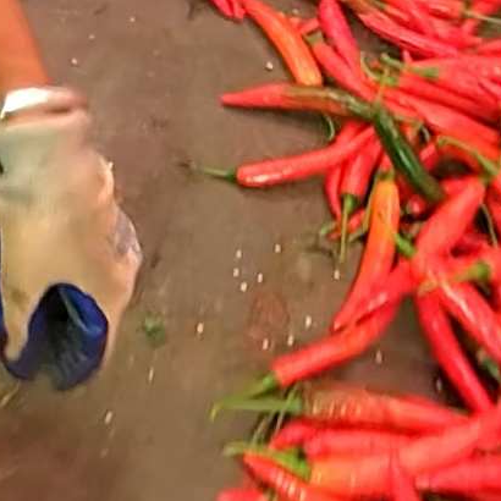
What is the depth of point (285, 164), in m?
0.556
